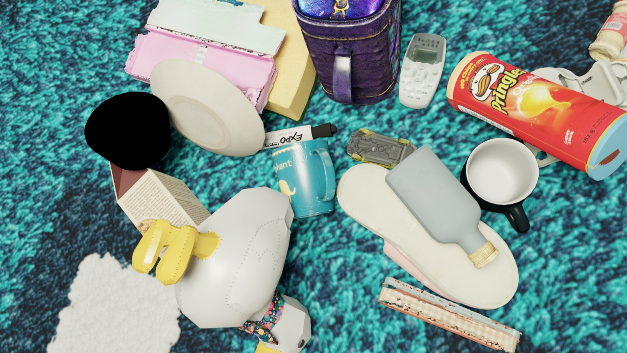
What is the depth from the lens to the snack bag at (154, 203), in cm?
68.9
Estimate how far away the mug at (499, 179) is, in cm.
58.8
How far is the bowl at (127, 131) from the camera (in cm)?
64.4
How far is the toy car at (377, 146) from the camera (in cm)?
66.4
